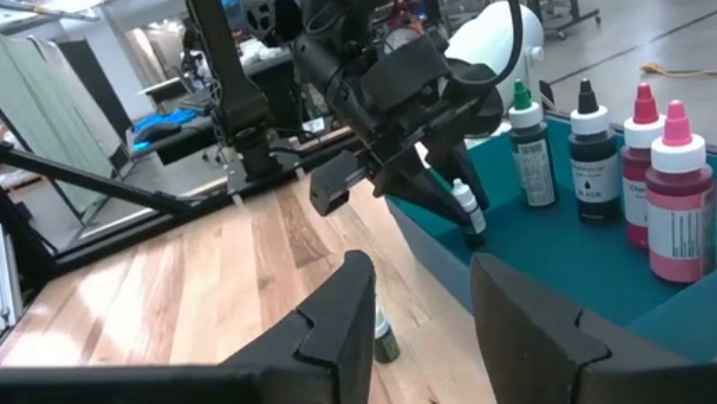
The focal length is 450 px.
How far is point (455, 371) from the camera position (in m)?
0.297

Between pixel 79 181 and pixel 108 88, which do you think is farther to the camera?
pixel 108 88

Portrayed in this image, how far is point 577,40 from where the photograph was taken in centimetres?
419.4

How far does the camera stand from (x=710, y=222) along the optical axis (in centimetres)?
27.0

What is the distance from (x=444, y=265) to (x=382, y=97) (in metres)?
0.135

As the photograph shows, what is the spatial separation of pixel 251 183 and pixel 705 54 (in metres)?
3.516

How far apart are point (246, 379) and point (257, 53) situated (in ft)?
4.392

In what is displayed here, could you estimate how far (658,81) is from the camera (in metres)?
2.947

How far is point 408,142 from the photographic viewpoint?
0.351 meters

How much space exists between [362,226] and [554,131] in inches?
8.98

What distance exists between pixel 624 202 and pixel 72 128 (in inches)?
181.88

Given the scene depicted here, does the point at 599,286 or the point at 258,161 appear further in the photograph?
the point at 258,161

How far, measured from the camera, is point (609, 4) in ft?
15.213

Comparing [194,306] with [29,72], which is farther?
[29,72]

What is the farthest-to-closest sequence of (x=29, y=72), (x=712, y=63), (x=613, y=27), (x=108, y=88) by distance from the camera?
(x=108, y=88) → (x=613, y=27) → (x=29, y=72) → (x=712, y=63)

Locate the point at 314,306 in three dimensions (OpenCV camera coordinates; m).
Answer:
(-0.007, 0.018, 0.078)

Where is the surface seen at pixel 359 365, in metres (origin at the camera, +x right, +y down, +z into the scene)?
(0.000, 0.029, 0.081)

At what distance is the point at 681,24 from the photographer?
3.654m

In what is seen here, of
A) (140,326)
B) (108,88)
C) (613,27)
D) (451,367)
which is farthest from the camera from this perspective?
(108,88)

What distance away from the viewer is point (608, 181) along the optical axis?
35.8cm

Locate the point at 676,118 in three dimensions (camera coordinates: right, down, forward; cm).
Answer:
(18.7, -4.9, 25.4)

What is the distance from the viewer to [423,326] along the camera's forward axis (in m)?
0.342

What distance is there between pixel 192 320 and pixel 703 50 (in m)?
3.841
